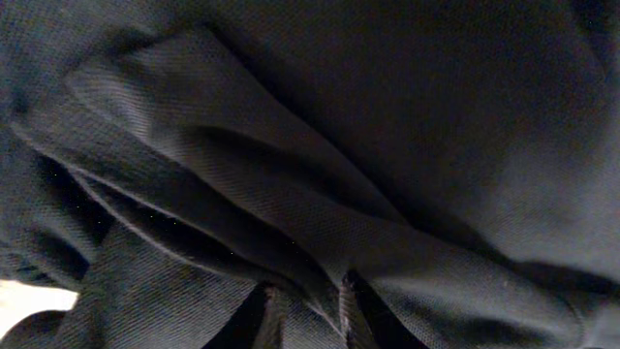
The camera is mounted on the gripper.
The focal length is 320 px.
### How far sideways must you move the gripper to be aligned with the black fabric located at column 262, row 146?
left: 1.2 centimetres

